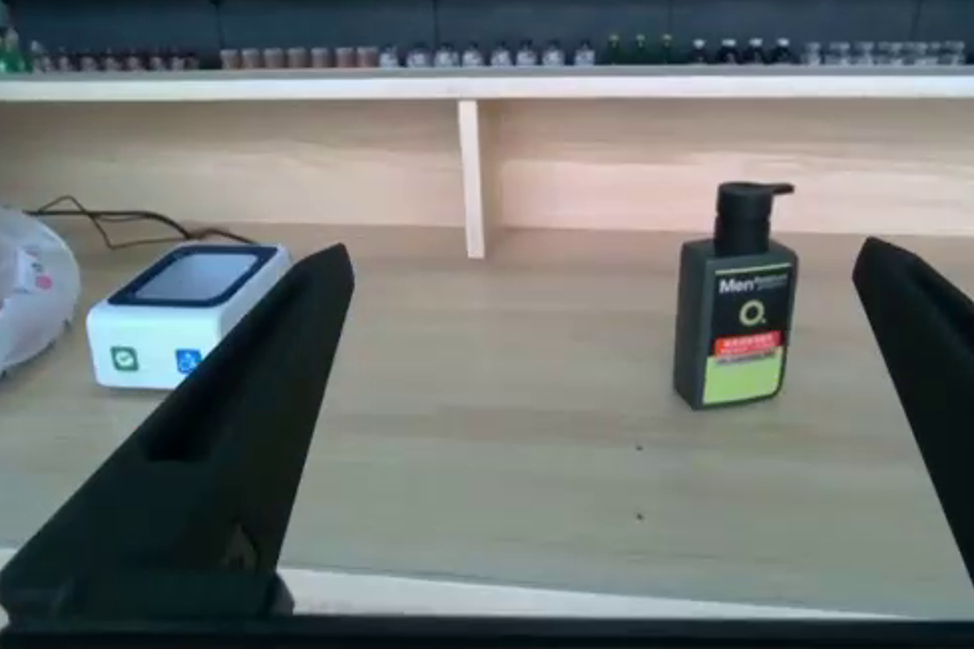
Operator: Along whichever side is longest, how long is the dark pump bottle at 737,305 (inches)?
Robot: 5.0 inches
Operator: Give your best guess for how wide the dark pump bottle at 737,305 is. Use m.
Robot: 0.065 meters
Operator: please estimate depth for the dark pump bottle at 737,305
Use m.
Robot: 0.357 meters
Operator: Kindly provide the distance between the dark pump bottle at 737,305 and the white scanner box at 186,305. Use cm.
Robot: 32.8 centimeters
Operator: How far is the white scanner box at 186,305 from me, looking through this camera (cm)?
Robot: 39.4 centimeters
